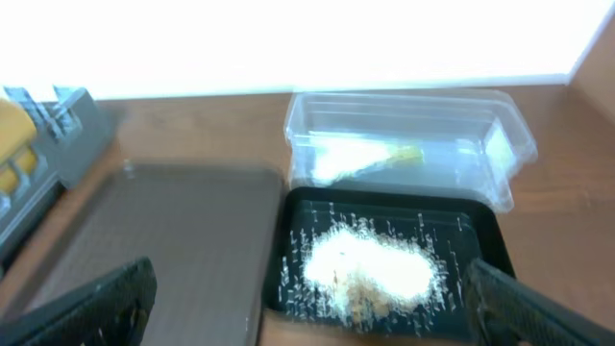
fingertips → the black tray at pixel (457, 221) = 0.39 meters.
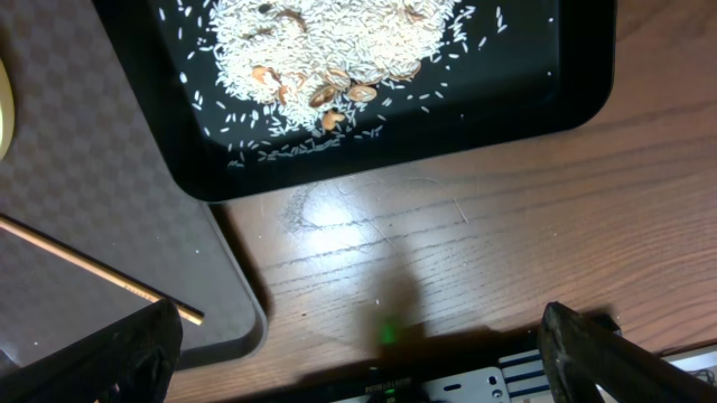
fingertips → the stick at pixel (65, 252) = 0.33 meters.
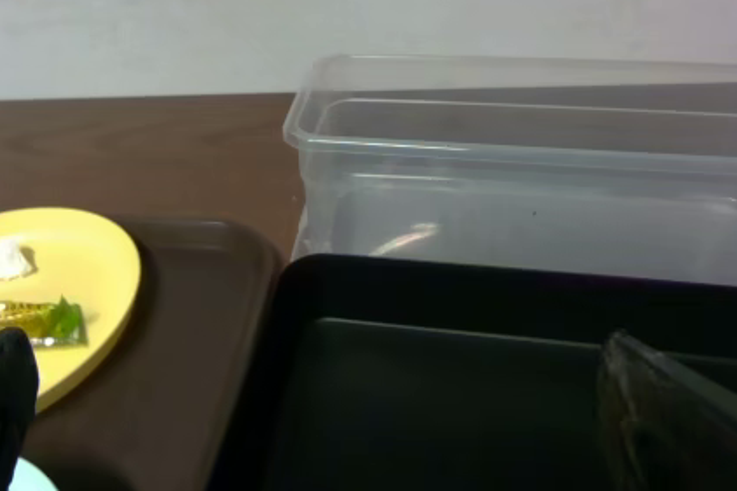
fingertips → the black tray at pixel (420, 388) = 0.21 meters.
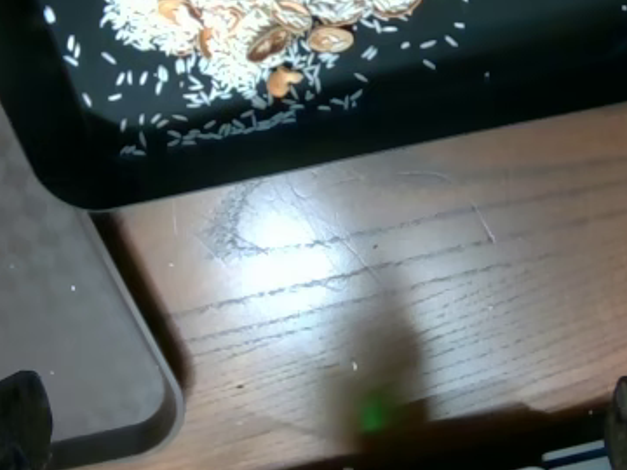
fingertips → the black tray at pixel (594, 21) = 0.22 meters.
